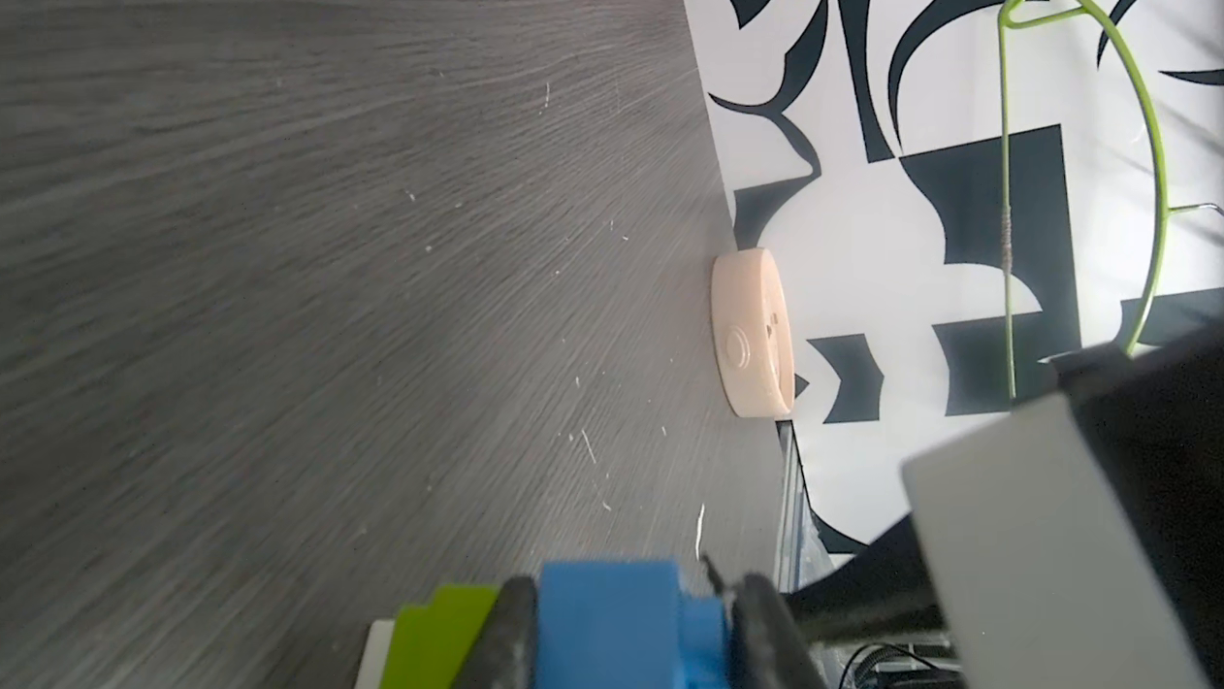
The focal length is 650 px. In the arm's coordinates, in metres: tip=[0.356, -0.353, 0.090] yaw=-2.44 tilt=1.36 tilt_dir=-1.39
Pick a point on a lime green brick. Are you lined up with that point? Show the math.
Lime green brick: at (422, 684)
Going straight down, the gripper lands at: (257, 627)
Offset right in the picture: about 0.014 m
Offset up in the picture: about -0.009 m
Picture right, in the arm's axes = (cos(yaw), sin(yaw)) = (cos(-2.44), sin(-2.44)) = (-0.764, -0.645)
Picture up, in the arm's axes = (-sin(yaw), cos(yaw)) = (0.645, -0.764)
Move = offset right * picture right + offset up * picture up = 0.014 * (-0.764, -0.645) + (-0.009) * (0.645, -0.764) = (-0.017, -0.002) m
New position = tip + move = (0.356, -0.353) + (-0.017, -0.002) = (0.339, -0.355) m
Length of the move = sqrt((-0.017)^2 + (-0.002)^2) = 0.017 m
Lined up (within 0.02 m)? 0.017 < 0.02, so yes
